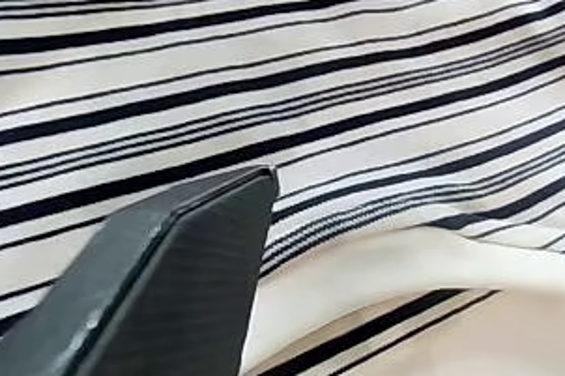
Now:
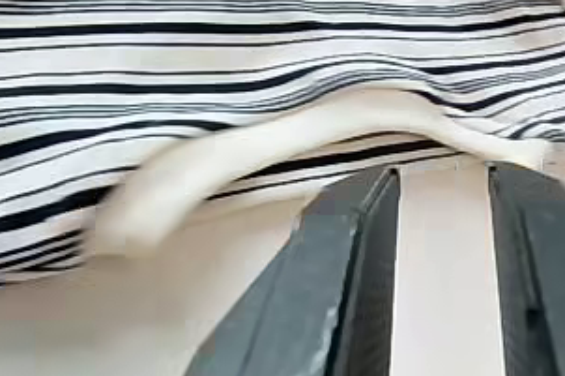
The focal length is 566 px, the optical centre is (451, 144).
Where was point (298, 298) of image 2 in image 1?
on the gripper
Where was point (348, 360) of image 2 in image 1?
on the gripper
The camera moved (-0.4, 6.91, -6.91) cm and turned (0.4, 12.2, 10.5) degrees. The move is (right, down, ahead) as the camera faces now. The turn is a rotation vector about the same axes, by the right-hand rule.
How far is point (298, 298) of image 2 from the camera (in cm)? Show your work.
Match in image 1: it moves with the camera, so can't triangulate
Estimated depth ≈ 6.5 cm
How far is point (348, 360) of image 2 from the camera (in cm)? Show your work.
Match in image 1: it moves with the camera, so can't triangulate
Estimated depth ≈ 6.1 cm
